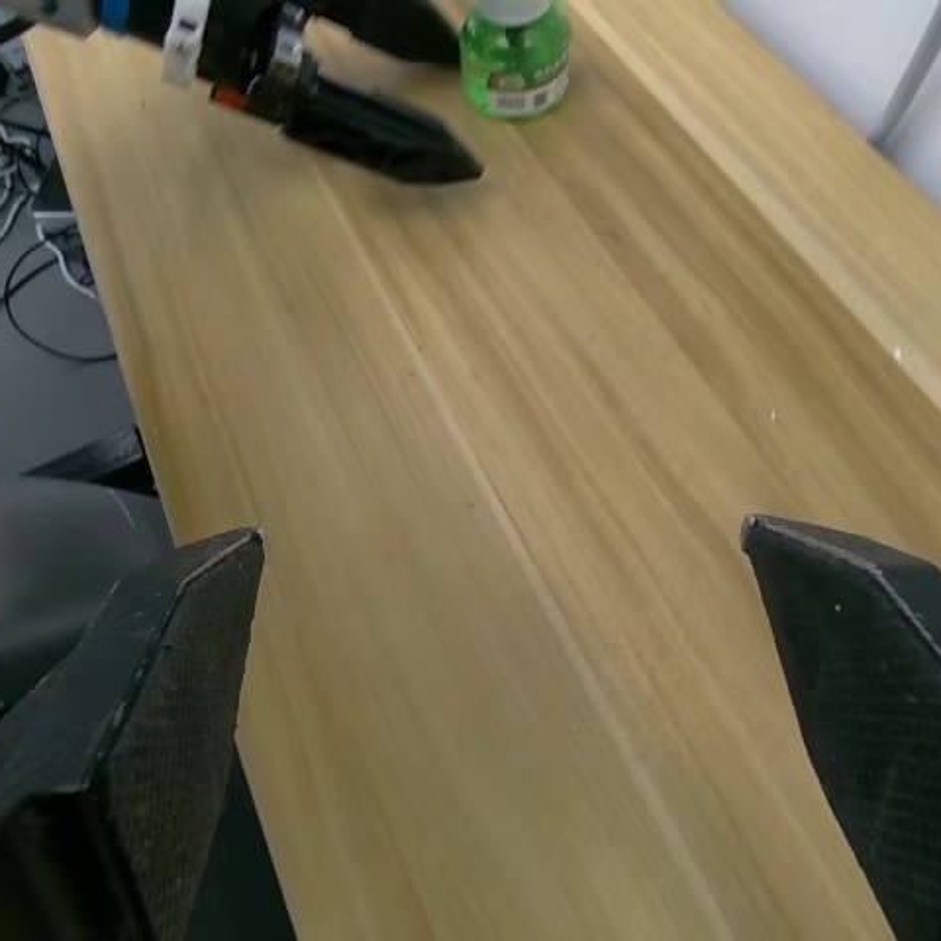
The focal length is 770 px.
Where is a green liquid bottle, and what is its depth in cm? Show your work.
Position in the image: (514, 40)
Opposite edges: (461, 59), (567, 59)
Size in the image = 567 - 461 = 106 px
True size ≈ 4.3 cm
Depth = focal length × true size / size in the image = 770 × 4.3 / 106 = 31.2 cm
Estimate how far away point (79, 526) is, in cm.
35.2
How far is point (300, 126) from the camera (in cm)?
27.2
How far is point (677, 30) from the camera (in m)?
0.340
